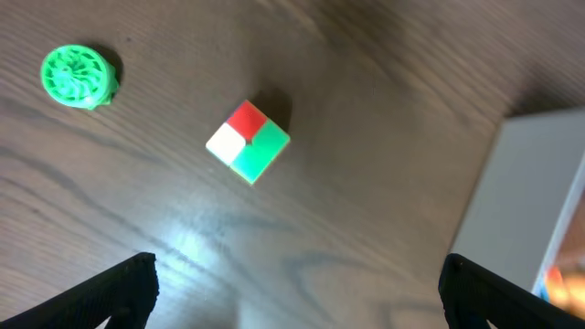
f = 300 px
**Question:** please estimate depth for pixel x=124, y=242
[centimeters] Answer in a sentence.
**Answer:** In this image, the depth of pixel x=124, y=242 is roughly 27.6cm.

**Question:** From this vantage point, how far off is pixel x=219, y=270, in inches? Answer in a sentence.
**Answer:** From the lens, pixel x=219, y=270 is about 11.4in away.

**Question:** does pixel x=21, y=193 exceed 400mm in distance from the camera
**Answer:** No

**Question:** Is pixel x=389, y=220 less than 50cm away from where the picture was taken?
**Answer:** Yes

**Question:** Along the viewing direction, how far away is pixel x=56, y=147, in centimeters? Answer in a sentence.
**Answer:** Seen from the camera, pixel x=56, y=147 lies at a depth of 26.4cm.

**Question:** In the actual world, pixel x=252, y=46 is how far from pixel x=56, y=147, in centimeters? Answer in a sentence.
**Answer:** The vector from pixel x=252, y=46 to pixel x=56, y=147 has a length of 20.1cm.

